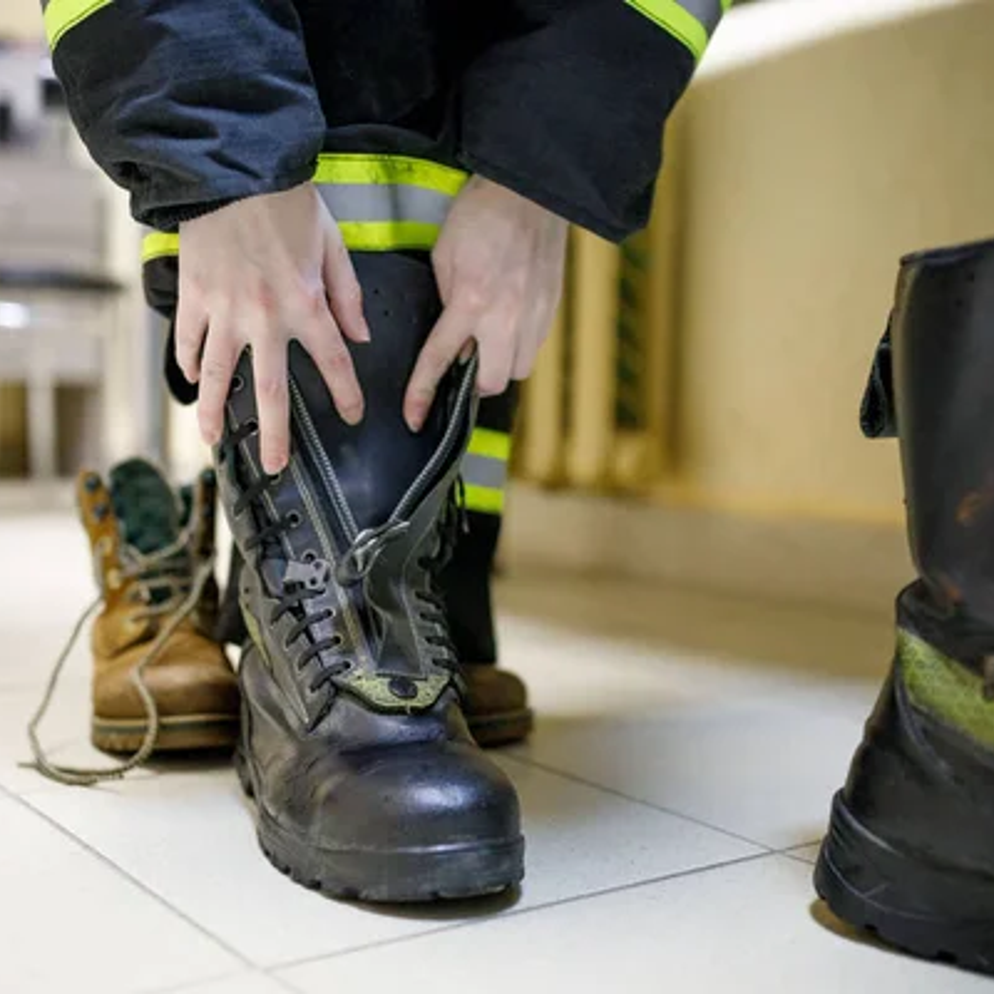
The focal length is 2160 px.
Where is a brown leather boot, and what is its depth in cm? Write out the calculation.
Pixel: (152, 602)
Opposite edges: (137, 460), (172, 751)
Span in the image = √((172 − 137)² + (751 − 460)²) = 293 px
Actual span ≈ 18.0 cm
Distance from the camera = focal length × actual span / span in the image = 2160 × 18.0 / 293 = 132.7 cm
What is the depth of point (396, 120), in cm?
117.8
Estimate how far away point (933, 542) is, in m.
0.955
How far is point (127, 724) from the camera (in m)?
1.252
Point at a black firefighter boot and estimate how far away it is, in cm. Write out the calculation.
Pixel: (364, 627)
Opposite edges: (354, 259), (378, 900)
Span in the image = √((378 − 354)² + (900 − 259)²) = 641 px
Actual span ≈ 32.1 cm
Distance from the camera = focal length × actual span / span in the image = 2160 × 32.1 / 641 = 108.2 cm
